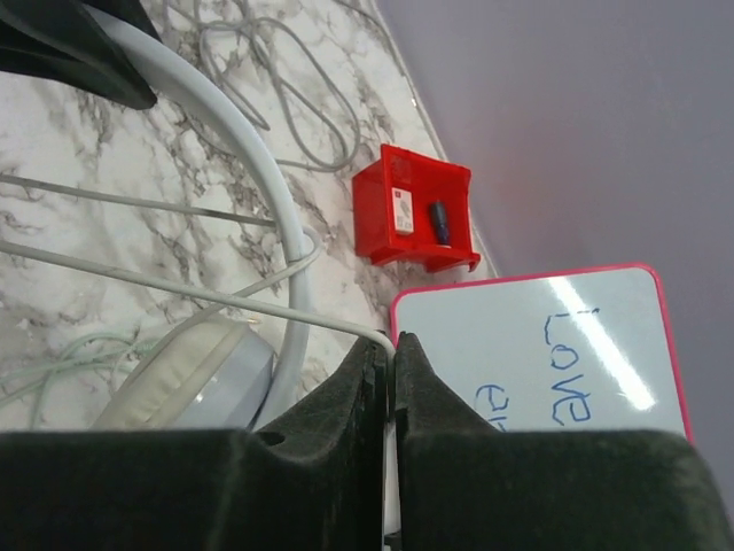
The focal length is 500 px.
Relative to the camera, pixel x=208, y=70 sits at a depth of 0.531 metres.
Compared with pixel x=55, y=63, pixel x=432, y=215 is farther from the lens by 0.502 metres.
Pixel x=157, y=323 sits 0.455 metres from the camera.
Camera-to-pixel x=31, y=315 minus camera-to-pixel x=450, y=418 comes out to 0.326 metres.
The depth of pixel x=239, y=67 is 0.560 metres.
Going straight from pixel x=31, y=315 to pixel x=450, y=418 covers 0.425 metres.
